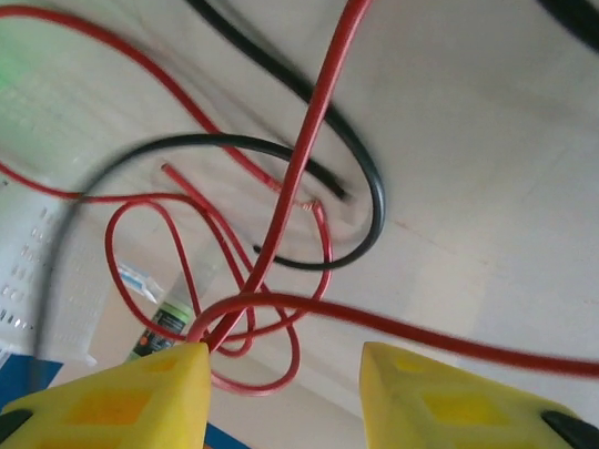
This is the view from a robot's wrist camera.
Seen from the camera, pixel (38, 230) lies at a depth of 294 millimeters.
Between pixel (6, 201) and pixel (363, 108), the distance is 275 millimeters.
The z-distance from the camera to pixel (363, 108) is 86 millimeters.
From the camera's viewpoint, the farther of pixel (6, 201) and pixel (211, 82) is pixel (6, 201).
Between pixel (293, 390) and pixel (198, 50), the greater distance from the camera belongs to pixel (293, 390).
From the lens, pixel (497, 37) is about 61 millimeters away.
